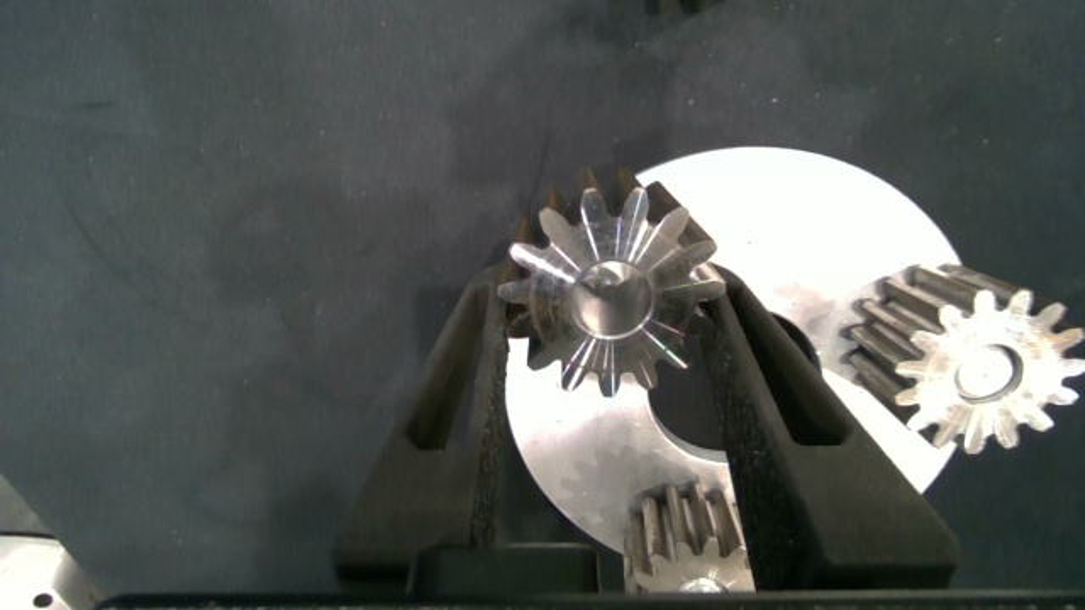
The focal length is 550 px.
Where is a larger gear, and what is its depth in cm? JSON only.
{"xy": [606, 310], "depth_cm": 10.4}
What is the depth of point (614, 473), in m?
0.17
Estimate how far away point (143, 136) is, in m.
0.16
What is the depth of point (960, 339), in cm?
12.5
